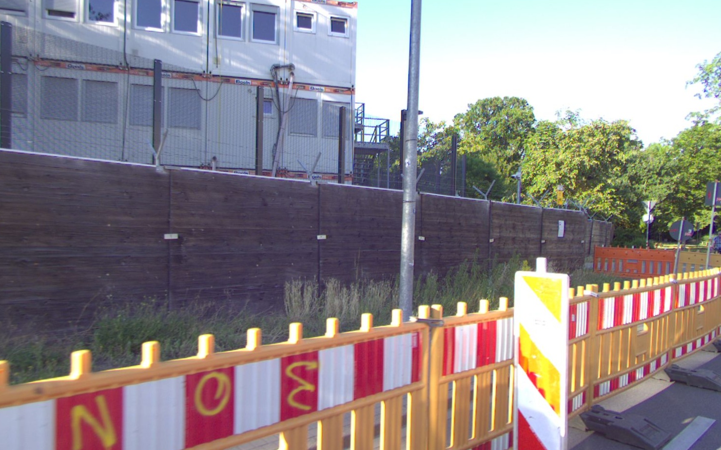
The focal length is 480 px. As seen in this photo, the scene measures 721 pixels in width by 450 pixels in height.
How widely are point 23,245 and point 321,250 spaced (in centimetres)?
407

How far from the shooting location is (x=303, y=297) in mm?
7279

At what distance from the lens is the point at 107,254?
533 centimetres

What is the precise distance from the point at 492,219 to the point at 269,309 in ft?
19.9

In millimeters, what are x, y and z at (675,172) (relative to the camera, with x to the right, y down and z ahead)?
(27187, -4358, 44811)

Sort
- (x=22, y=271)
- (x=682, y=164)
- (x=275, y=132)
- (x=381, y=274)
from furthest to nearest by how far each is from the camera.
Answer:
(x=682, y=164), (x=275, y=132), (x=381, y=274), (x=22, y=271)

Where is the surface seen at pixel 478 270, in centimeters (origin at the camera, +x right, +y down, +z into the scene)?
(241, 90, 1021)

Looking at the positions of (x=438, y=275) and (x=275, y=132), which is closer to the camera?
(x=438, y=275)

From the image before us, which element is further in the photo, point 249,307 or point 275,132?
point 275,132

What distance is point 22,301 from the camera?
4.75 m

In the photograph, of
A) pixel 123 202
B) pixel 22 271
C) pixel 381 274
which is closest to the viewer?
pixel 22 271

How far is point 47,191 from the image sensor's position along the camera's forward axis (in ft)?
16.2

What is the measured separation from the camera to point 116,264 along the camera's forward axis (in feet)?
17.8

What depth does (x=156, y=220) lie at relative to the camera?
19.0 ft

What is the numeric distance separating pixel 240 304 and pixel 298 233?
4.57 feet

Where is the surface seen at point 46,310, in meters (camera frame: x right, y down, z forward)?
(-3.38, 0.89, 4.91)

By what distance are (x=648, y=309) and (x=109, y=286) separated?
566 centimetres

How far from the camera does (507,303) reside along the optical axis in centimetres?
880

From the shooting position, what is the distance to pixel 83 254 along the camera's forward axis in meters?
5.17

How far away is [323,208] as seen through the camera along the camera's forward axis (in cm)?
769

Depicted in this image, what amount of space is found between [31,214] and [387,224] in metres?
5.51

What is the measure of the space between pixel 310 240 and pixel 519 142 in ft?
255

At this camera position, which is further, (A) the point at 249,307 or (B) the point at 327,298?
(B) the point at 327,298
